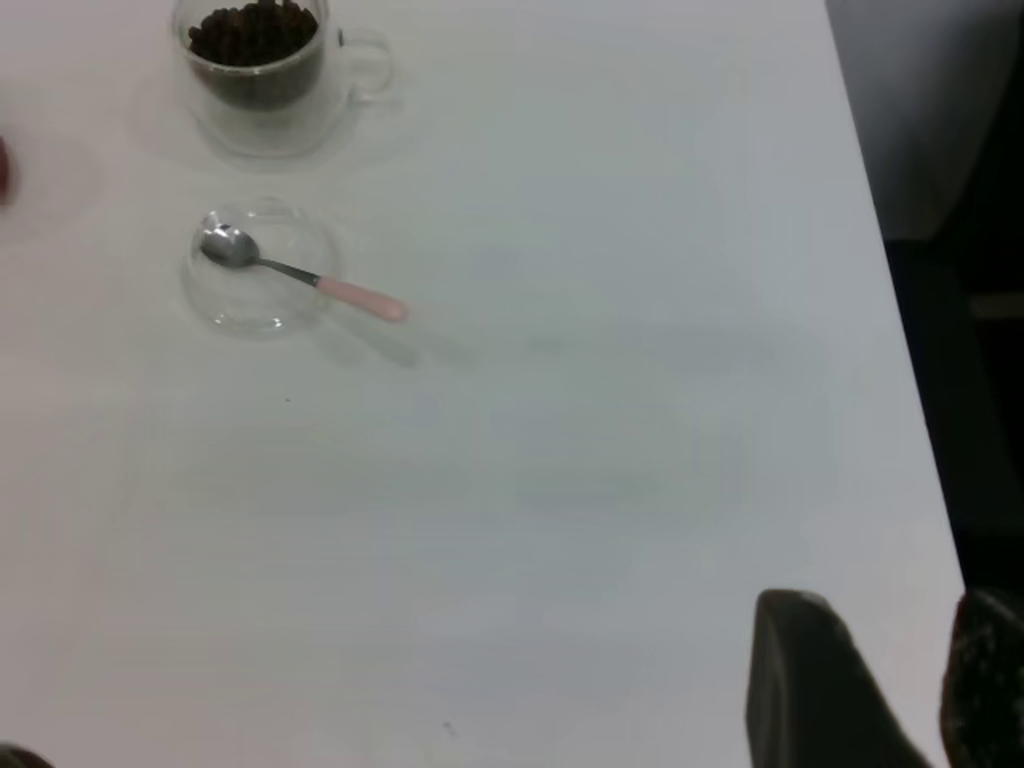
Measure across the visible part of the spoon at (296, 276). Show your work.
True size ≈ 12.4 cm
Edges: (202, 234), (394, 321)
Size in the image = √((394 - 202)² + (321 - 234)²) = 211 px
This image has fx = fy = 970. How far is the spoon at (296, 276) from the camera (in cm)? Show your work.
Depth = focal length · true size / size in the image = 970 · 12.4 / 211 = 57.0 cm
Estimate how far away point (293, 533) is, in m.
0.477
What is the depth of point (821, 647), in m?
0.106
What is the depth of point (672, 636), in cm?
45.9
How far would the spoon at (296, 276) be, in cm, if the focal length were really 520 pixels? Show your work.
Depth = focal length · true size / size in the image = 520 · 12.4 / 211 = 30.6 cm
